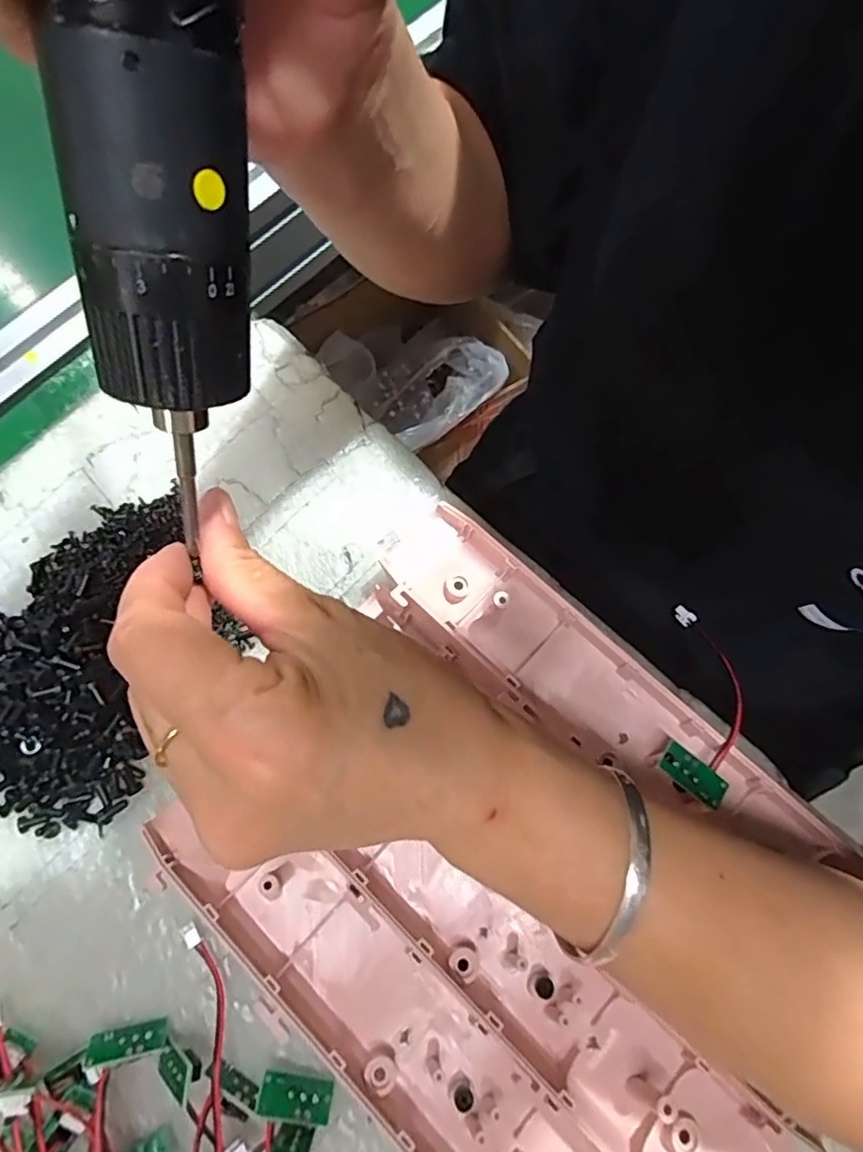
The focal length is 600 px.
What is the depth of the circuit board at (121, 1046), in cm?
24.6
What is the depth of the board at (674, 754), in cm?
28.8
